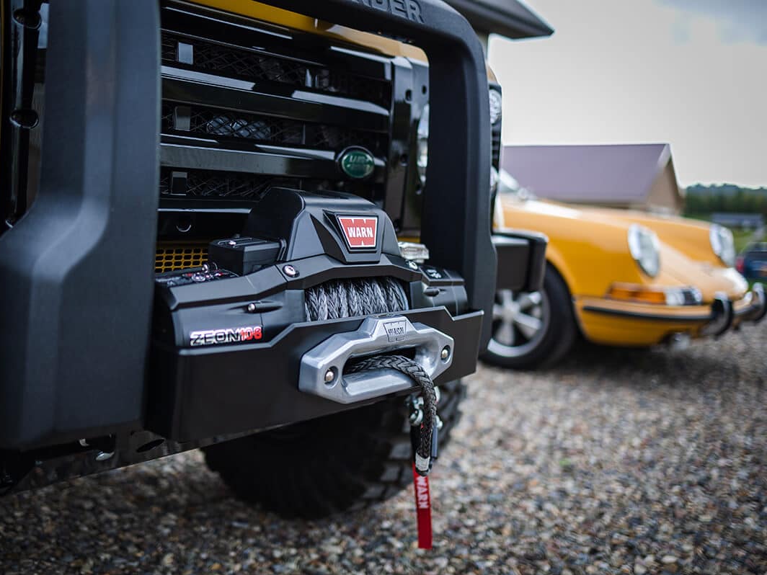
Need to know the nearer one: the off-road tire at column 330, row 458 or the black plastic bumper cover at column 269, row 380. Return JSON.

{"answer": "black plastic bumper cover"}

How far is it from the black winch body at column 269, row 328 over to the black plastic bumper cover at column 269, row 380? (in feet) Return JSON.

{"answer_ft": 0.3}

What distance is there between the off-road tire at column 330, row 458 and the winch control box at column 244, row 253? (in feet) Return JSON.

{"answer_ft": 3.6}

